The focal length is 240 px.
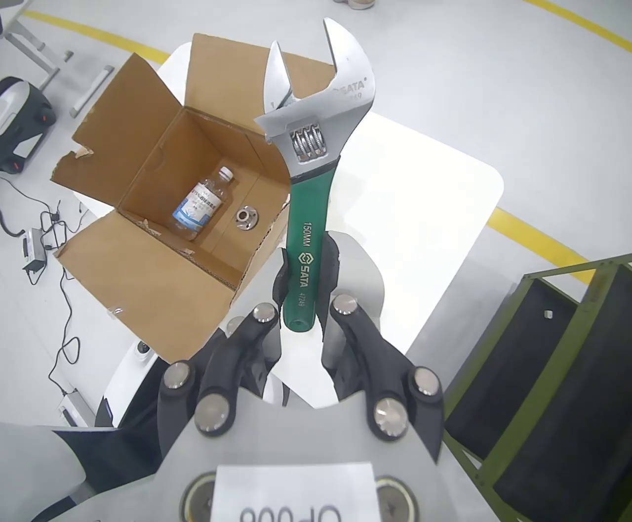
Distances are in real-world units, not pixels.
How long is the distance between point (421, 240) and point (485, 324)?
2.718ft

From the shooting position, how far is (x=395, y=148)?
1.670 ft

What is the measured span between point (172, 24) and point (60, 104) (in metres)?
1.05

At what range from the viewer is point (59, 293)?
132.9cm

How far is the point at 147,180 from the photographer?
445mm

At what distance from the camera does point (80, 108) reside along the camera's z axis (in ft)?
5.15

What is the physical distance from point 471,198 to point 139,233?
625 millimetres

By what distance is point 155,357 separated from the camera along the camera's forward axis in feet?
2.58

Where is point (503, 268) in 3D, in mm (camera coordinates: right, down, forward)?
(887, 74, 1013)

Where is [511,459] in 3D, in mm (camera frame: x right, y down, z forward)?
(470, 472, 473)

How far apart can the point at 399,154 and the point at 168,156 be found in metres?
0.48

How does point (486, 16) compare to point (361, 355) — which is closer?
point (361, 355)

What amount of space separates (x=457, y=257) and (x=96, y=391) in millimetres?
1715

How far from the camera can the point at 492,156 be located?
3.655 feet

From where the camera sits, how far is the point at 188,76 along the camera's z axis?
1.350 ft

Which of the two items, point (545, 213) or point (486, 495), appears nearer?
point (486, 495)

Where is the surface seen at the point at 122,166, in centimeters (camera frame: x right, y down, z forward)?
(-31.5, -14.6, 39.3)

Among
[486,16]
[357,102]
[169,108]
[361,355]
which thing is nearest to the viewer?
[361,355]

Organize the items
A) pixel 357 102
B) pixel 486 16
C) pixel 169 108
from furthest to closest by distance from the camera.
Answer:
pixel 486 16
pixel 169 108
pixel 357 102

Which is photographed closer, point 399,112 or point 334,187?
point 334,187

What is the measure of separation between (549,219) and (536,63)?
0.94 m

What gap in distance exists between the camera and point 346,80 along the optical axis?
95mm

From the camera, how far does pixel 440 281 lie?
0.44m
